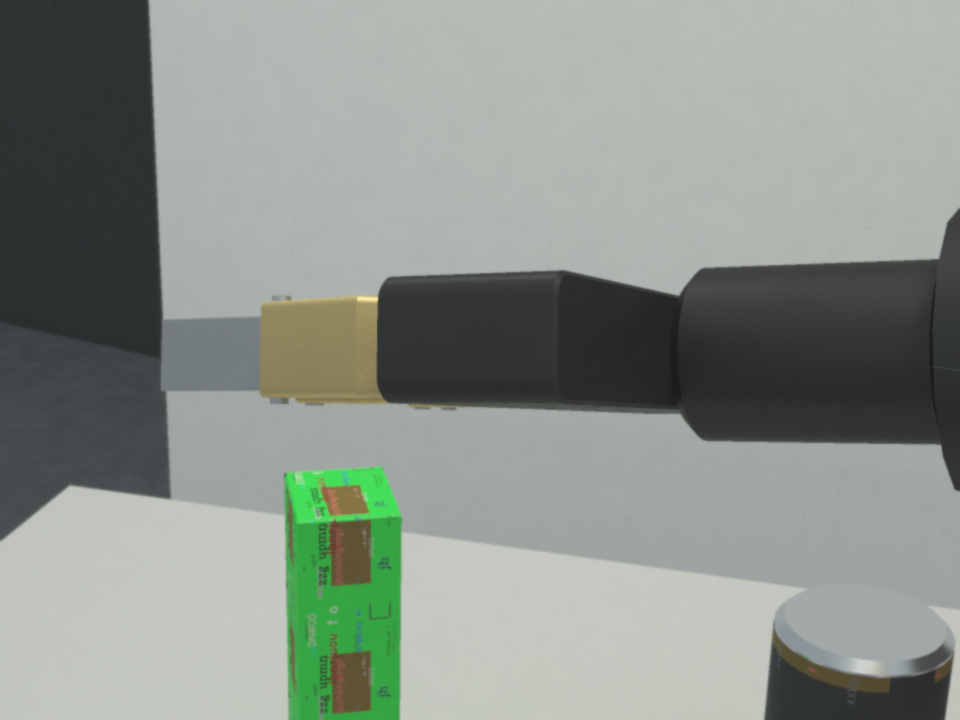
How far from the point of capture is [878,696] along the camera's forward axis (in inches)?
25.57

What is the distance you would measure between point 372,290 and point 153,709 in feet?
1.34

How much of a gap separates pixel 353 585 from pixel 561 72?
1.707 feet

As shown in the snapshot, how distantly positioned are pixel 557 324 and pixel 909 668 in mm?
392

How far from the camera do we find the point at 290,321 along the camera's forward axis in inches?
14.82

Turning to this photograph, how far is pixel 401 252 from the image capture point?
112.2 centimetres

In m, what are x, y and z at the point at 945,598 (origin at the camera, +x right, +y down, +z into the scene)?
(0.314, 0.161, 1.102)

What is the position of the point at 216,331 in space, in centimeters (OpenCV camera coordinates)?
(-6.6, -0.7, 41.0)

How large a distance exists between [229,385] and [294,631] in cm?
25.2

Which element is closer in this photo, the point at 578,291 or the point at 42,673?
the point at 578,291

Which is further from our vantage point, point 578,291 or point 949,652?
point 949,652

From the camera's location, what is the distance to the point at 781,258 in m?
1.05

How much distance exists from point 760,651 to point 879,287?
0.56 meters

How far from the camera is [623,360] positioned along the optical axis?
0.34 meters

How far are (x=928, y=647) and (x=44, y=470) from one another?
9.542 ft

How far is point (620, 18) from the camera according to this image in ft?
3.39

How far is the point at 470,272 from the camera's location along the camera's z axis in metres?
1.11

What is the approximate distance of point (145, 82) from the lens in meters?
3.78

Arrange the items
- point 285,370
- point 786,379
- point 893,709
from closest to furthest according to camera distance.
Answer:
point 786,379
point 285,370
point 893,709

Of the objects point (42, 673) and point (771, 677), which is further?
point (42, 673)

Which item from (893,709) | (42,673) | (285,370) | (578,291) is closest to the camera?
(578,291)

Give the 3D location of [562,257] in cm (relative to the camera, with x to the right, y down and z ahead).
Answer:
(5.5, -6.9, 109.4)

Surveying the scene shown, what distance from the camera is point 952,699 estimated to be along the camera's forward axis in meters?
0.83
